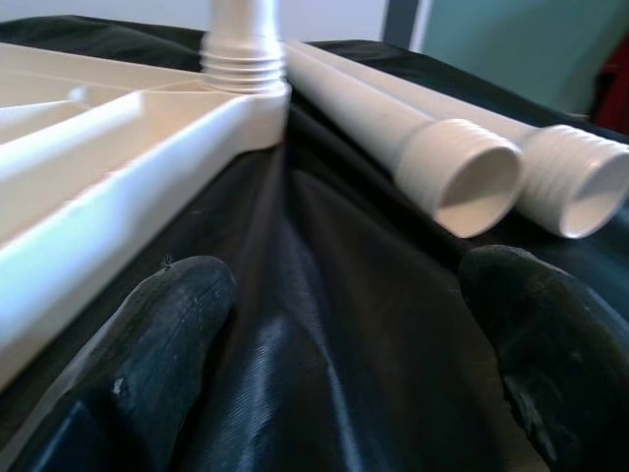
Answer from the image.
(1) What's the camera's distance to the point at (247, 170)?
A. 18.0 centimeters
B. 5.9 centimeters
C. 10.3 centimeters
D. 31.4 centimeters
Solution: A
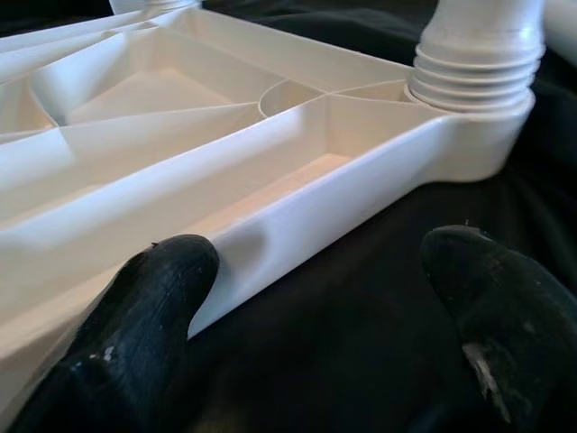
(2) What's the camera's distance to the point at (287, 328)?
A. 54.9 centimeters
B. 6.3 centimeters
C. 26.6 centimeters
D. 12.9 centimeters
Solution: D
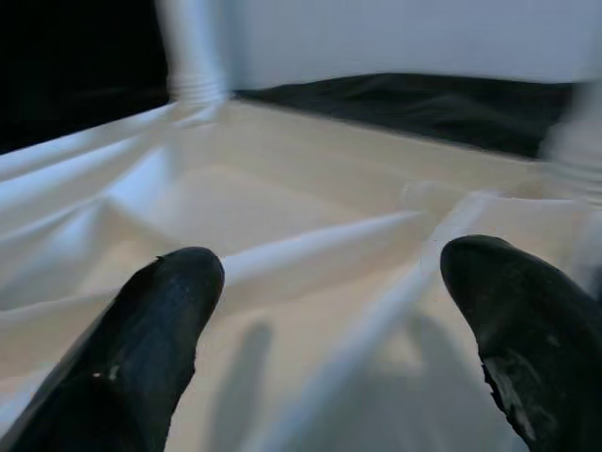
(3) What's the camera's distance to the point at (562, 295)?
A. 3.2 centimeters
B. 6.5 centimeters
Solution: B
